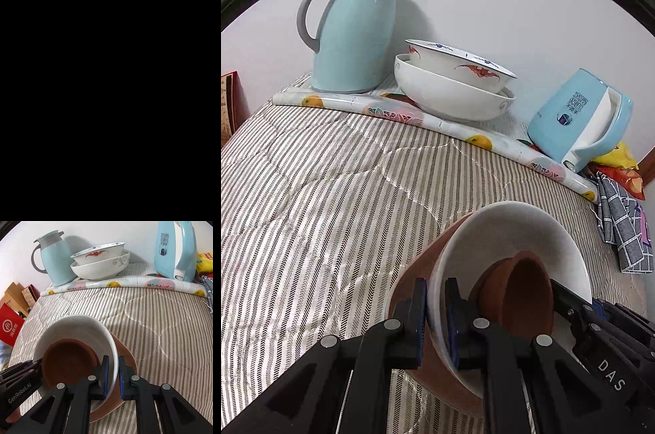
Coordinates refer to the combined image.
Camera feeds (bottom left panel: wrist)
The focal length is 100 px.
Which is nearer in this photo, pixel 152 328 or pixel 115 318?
pixel 152 328

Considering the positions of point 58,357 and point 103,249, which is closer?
point 58,357

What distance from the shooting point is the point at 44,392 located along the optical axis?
0.090 meters

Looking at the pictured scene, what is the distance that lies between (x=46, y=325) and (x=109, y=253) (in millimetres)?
264

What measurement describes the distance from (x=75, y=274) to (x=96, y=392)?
414 mm

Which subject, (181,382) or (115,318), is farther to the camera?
(115,318)

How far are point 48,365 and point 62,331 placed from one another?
5.5 cm

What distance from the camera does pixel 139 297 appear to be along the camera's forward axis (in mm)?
227

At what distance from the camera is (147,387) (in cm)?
6.2

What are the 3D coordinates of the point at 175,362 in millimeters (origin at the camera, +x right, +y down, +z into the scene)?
(114, 58, 132)

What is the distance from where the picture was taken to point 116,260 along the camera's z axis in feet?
0.707

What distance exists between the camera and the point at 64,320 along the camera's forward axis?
0.442ft

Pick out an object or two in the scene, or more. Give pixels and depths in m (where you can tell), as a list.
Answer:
- brown plate (126, 352)
- fruit-print mat (128, 283): 0.239 m
- white bowl (77, 327): 0.143 m
- blue kettle (175, 250)
- light blue jug (54, 262): 0.277 m
- small brown bowl (69, 360): 0.125 m

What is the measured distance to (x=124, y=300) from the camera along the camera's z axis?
0.759 ft

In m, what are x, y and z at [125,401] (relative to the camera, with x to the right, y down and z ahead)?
(0.027, 0.113, 0.122)

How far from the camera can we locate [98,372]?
8.5cm

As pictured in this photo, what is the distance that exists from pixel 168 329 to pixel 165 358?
5.8cm

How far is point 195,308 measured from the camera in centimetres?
17.1
